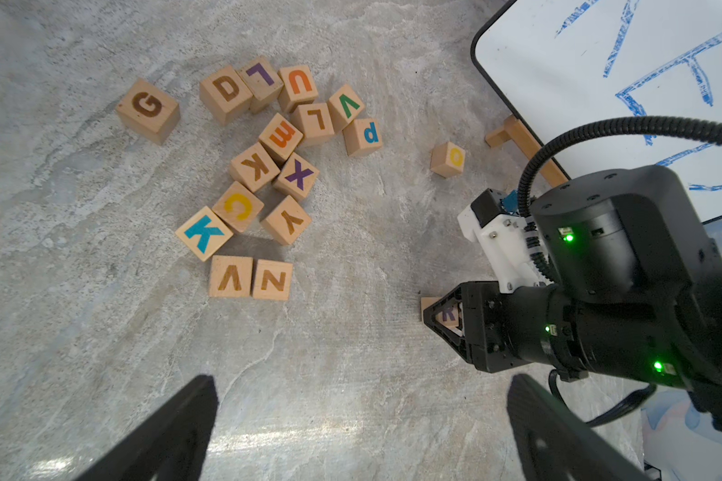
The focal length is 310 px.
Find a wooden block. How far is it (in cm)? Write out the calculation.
Position in the image: (147, 109)
Endpoints: (136, 131), (162, 91)
Span in the image = √((162 − 136)² + (131 − 91)²) = 48 px
Actual span ≈ 3.5 cm
Distance from the camera = focal length × actual span / span in the image = 310 × 3.5 / 48 = 22.6 cm
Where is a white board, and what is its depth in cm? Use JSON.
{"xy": [636, 33], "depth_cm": 32.3}
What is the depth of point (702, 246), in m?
0.168
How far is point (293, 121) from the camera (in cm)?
30.0
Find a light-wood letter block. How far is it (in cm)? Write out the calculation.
Position in the image: (253, 169)
Endpoints: (237, 181), (269, 156)
Span in the image = √((269 − 237)² + (181 − 156)²) = 41 px
Actual span ≈ 3.3 cm
Distance from the camera = focal length × actual span / span in the image = 310 × 3.3 / 41 = 25.0 cm
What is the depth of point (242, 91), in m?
0.261
